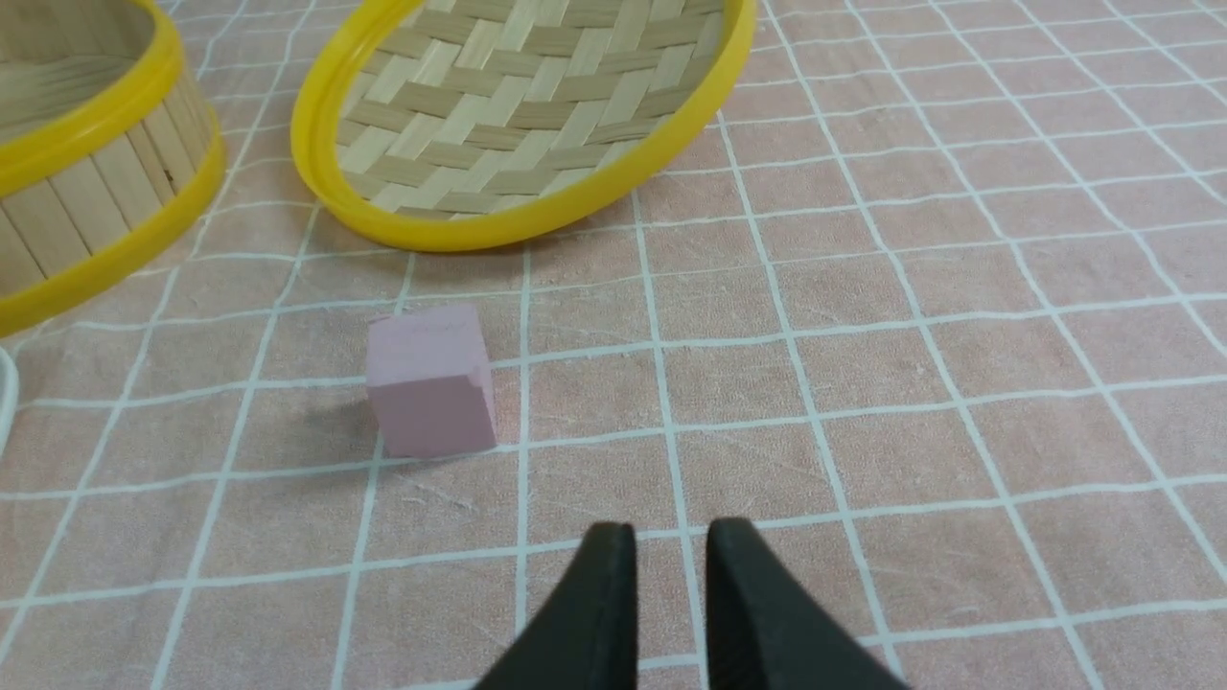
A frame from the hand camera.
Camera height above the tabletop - 21.1 centimeters
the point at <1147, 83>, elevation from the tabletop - 0.0 centimeters
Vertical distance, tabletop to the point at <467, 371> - 3.4 centimeters
